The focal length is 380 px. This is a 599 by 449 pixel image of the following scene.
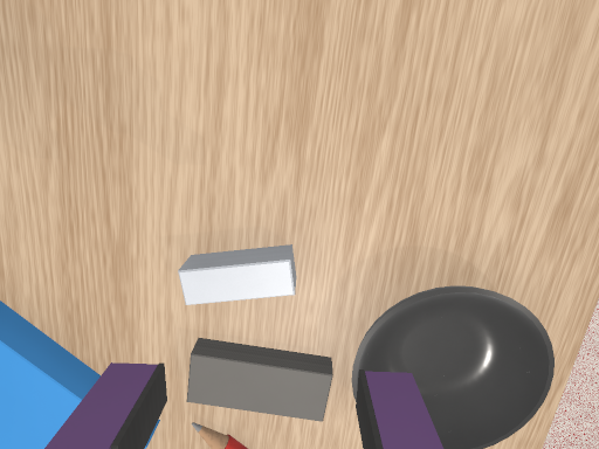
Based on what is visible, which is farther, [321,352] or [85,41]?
[321,352]

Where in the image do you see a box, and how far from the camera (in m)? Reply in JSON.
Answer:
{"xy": [36, 384], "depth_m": 0.233}

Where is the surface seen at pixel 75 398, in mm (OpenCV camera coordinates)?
(-141, 109, 236)

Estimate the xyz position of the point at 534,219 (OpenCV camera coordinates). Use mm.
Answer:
(137, -3, 220)

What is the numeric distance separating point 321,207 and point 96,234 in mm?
138

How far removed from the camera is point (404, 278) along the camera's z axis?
0.23 meters

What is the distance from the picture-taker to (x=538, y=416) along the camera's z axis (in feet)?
0.85

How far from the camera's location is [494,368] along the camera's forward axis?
0.792 ft

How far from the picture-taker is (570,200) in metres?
0.22

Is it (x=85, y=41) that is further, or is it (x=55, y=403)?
(x=55, y=403)

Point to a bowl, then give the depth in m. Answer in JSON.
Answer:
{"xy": [465, 360], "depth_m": 0.244}

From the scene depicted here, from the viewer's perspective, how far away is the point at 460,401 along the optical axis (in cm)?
24.8

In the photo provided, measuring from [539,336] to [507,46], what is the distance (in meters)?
0.16

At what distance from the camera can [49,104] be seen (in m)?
0.21

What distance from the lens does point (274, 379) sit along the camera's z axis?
23.4 cm

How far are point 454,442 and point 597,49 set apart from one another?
0.24m

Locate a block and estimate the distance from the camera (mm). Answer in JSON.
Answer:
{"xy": [239, 275], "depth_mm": 207}

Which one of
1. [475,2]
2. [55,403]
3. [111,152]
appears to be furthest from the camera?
[55,403]

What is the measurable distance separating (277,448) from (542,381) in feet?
0.60

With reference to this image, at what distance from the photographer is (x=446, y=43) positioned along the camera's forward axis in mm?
194
